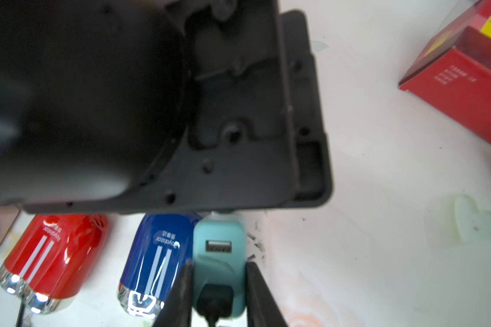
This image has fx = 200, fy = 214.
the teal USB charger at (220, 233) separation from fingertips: 2.1 cm
